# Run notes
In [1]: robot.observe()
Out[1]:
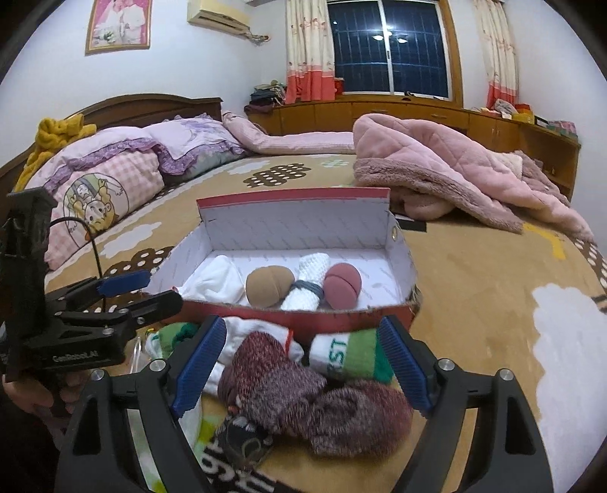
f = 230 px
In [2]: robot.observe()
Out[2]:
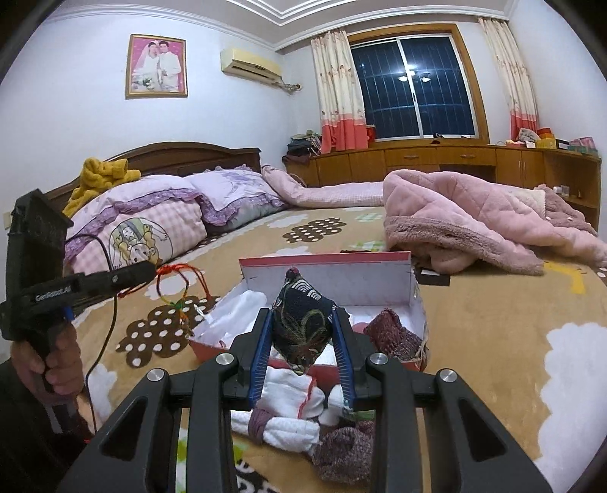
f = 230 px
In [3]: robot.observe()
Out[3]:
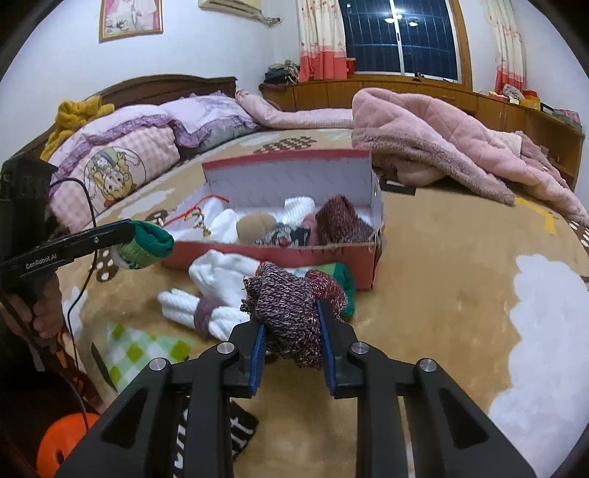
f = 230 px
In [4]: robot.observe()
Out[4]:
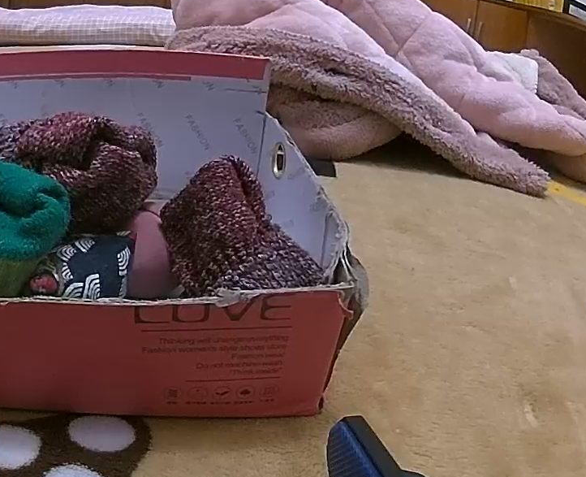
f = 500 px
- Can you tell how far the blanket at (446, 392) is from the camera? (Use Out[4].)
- Along the camera's viewing axis, the blanket at (446, 392) is 18.3cm out.
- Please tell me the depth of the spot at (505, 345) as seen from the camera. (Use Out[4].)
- The depth of the spot at (505, 345) is 21.6cm.
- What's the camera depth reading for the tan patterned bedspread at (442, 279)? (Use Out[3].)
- The picture puts the tan patterned bedspread at (442, 279) at a depth of 19.0cm.
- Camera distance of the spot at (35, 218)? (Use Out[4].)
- The distance between the lens and the spot at (35, 218) is 12.2cm.
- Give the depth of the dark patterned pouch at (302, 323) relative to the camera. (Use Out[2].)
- The camera is separated from the dark patterned pouch at (302, 323) by 10.8cm.
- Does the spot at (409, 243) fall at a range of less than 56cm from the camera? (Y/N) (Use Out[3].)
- Y
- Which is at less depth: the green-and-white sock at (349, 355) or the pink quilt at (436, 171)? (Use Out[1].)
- Of the green-and-white sock at (349, 355) and the pink quilt at (436, 171), the one in front from the camera's view is the green-and-white sock.
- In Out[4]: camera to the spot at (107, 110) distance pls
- The distance between the lens and the spot at (107, 110) is 25.3cm.
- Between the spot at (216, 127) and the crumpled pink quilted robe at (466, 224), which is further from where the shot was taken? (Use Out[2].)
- Comparing the crumpled pink quilted robe at (466, 224) with the spot at (216, 127), the object at greater depth is the spot at (216, 127).
